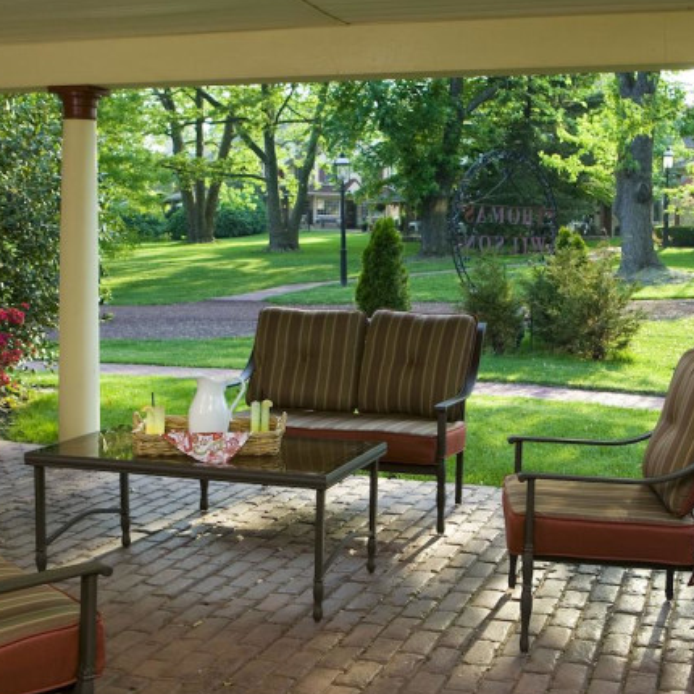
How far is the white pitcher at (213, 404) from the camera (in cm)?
489.5
